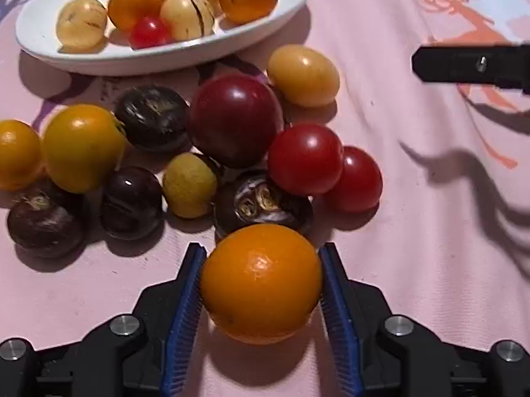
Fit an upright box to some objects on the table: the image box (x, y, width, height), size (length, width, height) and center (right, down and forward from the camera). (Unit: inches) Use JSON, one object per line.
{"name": "dark brown chestnut", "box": [100, 166, 63, 75], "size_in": [1.0, 0.9, 1.0], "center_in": [-2.2, 0.2, 6.1]}

